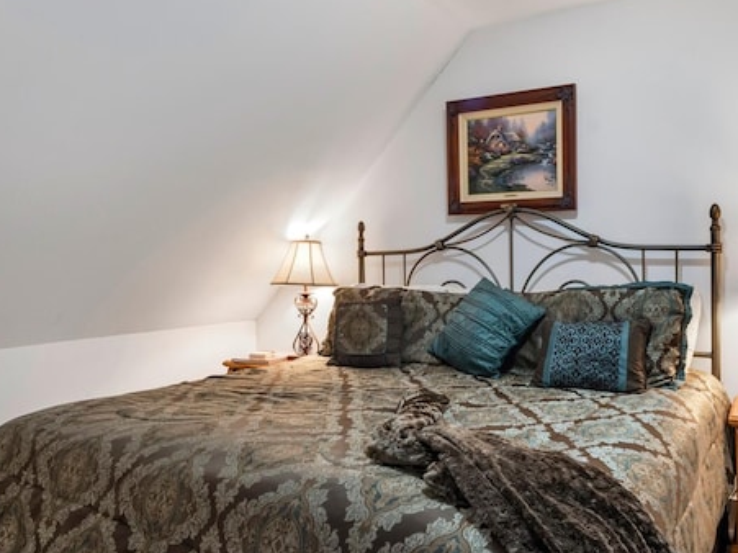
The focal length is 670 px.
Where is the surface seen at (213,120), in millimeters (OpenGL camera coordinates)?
(-662, 672, -2927)

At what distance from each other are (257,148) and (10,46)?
124 cm

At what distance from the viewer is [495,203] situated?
346 cm

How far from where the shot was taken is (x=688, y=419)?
2.03m

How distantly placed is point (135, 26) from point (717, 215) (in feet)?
7.95

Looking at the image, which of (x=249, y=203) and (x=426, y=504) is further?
(x=249, y=203)

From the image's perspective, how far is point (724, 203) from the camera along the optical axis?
285cm

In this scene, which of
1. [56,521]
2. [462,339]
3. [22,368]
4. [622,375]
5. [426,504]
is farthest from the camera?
[22,368]

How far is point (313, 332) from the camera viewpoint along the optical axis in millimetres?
4218

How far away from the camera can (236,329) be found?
14.4 ft

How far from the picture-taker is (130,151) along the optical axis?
276cm

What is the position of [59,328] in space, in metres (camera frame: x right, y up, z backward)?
(-1.50, -0.25, -3.38)

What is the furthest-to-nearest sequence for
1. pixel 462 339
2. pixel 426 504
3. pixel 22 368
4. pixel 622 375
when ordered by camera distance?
pixel 22 368 → pixel 462 339 → pixel 622 375 → pixel 426 504

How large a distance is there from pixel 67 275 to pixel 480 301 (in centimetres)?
185

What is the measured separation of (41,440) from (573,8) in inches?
115

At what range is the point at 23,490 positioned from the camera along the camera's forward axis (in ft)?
6.58

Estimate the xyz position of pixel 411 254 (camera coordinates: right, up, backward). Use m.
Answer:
(0.25, 0.13, -3.82)

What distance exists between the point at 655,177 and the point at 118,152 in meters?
2.35

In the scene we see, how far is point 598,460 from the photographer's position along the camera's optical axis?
1512 millimetres

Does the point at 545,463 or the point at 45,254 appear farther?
the point at 45,254

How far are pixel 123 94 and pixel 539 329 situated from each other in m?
1.87

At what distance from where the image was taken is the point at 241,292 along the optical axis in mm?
4141
